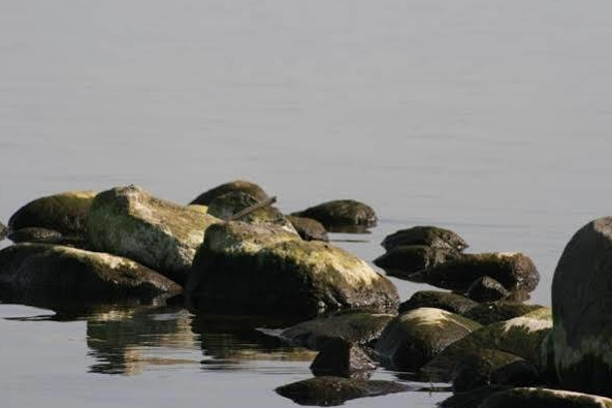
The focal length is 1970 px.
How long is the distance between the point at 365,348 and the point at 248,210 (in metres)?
7.60

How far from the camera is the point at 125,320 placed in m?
21.6

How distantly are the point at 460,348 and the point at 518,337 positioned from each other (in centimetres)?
60

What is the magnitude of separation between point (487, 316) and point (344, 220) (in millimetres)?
10260

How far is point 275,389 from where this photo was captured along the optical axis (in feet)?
57.5

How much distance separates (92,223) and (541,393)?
10724 mm

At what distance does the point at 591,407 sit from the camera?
15553 millimetres

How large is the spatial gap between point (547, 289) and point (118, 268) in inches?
228

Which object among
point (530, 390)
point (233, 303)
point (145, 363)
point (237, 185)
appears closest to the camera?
point (530, 390)

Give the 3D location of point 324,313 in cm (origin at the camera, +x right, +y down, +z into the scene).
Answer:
(21, 126, 2256)

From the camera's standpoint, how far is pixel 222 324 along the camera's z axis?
71.3 feet

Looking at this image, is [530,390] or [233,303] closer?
[530,390]

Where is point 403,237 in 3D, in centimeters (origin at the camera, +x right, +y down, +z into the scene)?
(143, 49, 2891)

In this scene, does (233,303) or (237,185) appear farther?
(237,185)

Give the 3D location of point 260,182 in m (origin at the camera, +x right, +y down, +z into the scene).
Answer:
(-0.81, -0.39, 35.06)

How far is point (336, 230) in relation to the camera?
101ft

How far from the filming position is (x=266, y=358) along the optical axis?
1937 centimetres

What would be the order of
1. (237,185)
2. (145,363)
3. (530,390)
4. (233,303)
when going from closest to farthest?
(530,390) → (145,363) → (233,303) → (237,185)

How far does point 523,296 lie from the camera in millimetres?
24951

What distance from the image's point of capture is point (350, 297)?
22.8m

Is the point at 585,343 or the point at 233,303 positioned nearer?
the point at 585,343

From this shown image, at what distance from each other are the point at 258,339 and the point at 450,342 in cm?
240

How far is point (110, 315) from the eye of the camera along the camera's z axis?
72.0ft
